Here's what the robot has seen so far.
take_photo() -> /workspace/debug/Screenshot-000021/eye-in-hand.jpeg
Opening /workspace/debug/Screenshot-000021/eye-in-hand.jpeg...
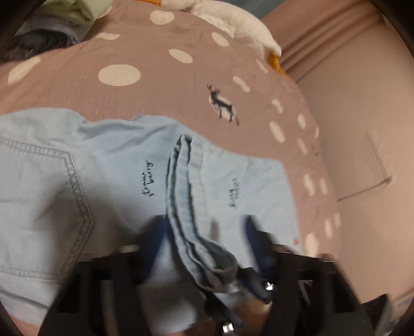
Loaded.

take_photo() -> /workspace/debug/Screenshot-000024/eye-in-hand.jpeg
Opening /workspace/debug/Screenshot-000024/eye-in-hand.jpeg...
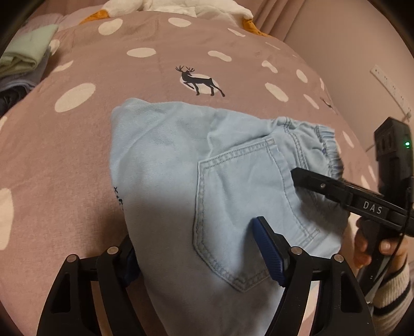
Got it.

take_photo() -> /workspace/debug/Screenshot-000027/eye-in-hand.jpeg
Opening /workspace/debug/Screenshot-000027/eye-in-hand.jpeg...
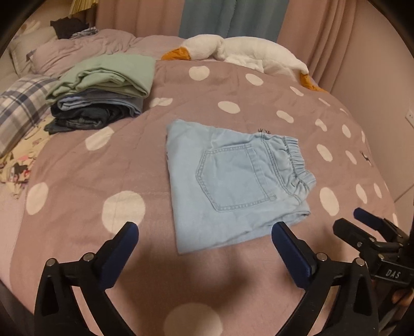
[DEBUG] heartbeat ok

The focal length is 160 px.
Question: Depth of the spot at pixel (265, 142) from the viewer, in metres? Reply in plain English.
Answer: Somewhere near 0.276 meters.

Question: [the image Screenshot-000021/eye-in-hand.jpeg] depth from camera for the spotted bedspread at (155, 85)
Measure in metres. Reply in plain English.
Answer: Somewhere near 0.213 meters.

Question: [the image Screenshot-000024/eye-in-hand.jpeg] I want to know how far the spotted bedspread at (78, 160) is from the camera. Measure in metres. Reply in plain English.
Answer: Roughly 0.113 meters.

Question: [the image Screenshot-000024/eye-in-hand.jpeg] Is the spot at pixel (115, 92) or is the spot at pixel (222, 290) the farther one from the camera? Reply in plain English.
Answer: The spot at pixel (115, 92) is the farther one.

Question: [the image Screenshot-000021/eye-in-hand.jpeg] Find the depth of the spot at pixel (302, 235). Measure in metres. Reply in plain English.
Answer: It's roughly 0.275 meters from the lens.

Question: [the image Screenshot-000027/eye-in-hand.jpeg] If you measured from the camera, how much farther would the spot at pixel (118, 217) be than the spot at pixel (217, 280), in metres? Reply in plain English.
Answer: The gap is 0.029 meters.

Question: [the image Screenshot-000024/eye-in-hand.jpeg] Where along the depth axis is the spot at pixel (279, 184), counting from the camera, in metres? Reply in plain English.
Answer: 0.134 meters, roughly.

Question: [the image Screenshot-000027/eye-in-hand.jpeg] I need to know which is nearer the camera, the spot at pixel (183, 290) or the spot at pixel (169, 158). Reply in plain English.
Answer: The spot at pixel (183, 290), it seems.

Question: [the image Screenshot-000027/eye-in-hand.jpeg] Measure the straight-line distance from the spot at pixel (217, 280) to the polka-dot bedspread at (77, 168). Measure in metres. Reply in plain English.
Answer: Straight line: 0.301 meters.

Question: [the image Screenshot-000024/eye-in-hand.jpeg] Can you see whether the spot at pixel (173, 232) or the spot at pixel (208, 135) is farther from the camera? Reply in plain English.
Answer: That would be the spot at pixel (208, 135).

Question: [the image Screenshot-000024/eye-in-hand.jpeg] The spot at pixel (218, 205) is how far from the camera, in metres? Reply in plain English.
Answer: About 0.107 meters.

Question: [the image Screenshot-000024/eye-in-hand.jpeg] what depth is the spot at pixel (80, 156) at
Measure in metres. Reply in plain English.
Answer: Estimated at 0.116 meters.

